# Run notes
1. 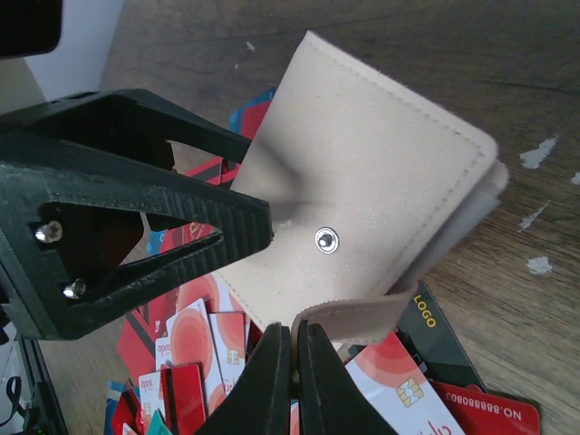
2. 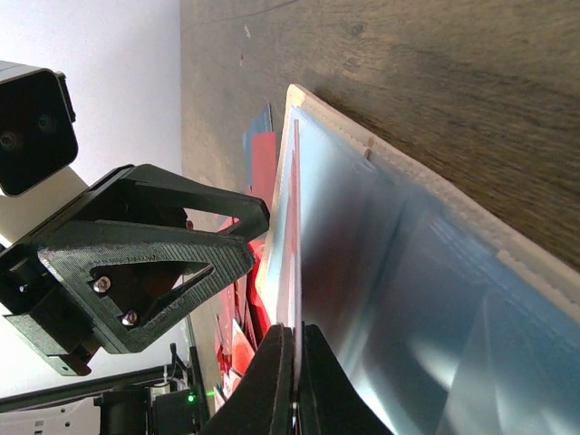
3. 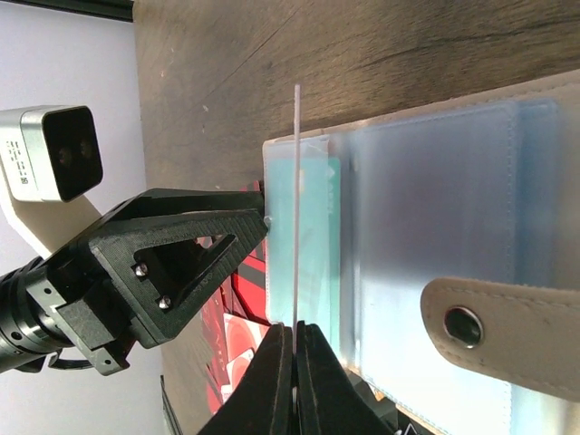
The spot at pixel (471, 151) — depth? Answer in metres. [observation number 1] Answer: 0.089
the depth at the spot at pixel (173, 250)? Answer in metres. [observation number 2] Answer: 0.140
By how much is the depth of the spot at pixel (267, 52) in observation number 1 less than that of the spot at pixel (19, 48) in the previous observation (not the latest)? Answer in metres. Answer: 0.242
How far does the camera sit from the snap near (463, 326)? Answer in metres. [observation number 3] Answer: 0.088
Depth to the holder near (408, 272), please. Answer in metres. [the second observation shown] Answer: 0.084
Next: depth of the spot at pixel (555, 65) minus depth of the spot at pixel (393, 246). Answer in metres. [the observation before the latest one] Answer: -0.034
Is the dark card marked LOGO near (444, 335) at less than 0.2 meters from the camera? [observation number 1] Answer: Yes.
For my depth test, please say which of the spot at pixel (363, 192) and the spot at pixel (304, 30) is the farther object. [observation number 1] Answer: spot at pixel (304, 30)
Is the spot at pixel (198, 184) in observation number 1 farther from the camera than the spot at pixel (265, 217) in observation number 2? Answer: No.
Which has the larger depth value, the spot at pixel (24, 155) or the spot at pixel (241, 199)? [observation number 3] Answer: spot at pixel (241, 199)
